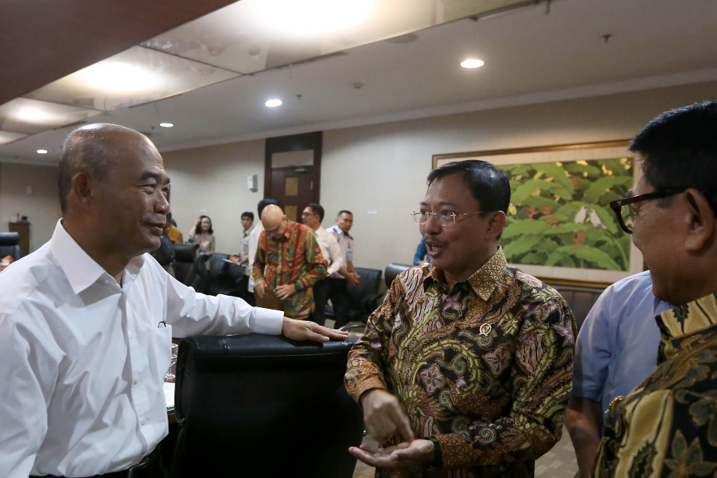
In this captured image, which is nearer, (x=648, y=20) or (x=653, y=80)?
(x=648, y=20)

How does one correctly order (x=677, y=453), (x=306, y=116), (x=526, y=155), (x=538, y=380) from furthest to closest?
(x=306, y=116) > (x=526, y=155) > (x=538, y=380) > (x=677, y=453)

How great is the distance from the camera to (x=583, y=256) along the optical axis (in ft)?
17.8

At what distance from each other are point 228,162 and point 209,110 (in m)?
2.29

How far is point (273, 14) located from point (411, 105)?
12.8ft

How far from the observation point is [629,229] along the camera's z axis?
0.88 m

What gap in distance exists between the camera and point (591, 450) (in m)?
1.24

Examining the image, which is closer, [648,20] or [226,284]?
[648,20]

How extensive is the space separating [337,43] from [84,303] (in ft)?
8.78

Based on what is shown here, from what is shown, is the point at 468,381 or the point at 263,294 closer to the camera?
the point at 468,381

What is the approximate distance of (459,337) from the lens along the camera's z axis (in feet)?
3.85

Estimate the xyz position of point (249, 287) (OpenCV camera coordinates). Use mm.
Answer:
(-1329, 585, 6171)

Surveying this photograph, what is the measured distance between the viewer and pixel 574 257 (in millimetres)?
5472

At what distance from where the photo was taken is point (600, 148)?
527 cm

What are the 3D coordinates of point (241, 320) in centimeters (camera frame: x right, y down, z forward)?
(-38, 26, 163)

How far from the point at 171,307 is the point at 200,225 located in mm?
8333

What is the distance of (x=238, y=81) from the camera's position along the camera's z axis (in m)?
5.67

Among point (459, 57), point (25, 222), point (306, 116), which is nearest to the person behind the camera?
point (459, 57)

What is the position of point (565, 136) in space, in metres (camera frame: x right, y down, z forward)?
(2.28, -1.12, 5.55)

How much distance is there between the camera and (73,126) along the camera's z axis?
24.8 ft

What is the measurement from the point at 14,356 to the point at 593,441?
1302 mm

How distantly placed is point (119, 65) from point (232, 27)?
139 cm

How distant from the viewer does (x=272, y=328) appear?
62.8 inches
